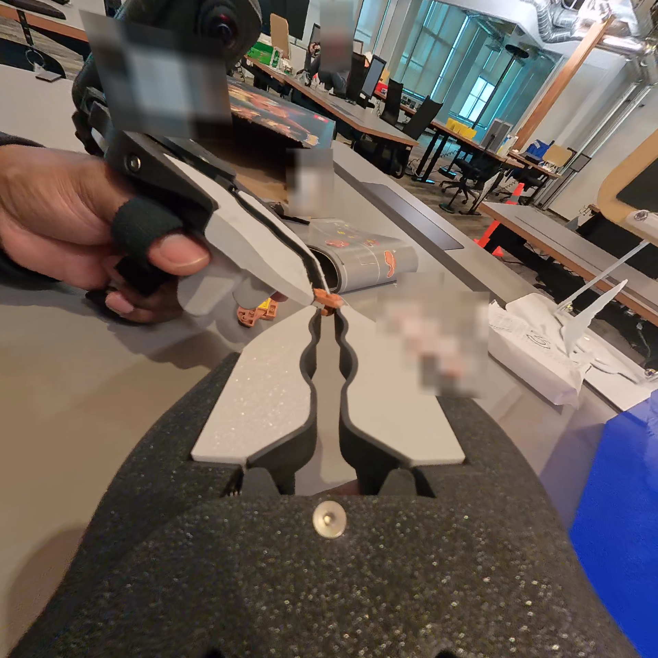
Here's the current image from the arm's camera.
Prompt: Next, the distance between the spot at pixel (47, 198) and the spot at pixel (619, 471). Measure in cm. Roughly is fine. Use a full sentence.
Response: Between the spot at pixel (47, 198) and the spot at pixel (619, 471), the distance is 40 centimeters.

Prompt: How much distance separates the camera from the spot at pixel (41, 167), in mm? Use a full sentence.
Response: In camera coordinates, the spot at pixel (41, 167) has a depth of 132 millimeters.

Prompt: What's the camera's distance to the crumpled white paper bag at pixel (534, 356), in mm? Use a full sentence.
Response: The distance between the lens and the crumpled white paper bag at pixel (534, 356) is 289 millimeters.

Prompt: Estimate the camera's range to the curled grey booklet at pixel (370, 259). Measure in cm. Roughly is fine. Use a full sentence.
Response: From where the picture was taken, the curled grey booklet at pixel (370, 259) is about 30 centimeters away.

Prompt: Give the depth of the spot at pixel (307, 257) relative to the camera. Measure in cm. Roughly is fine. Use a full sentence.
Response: The distance from the camera to the spot at pixel (307, 257) is 15 centimeters.

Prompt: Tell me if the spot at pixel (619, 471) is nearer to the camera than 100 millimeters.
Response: no

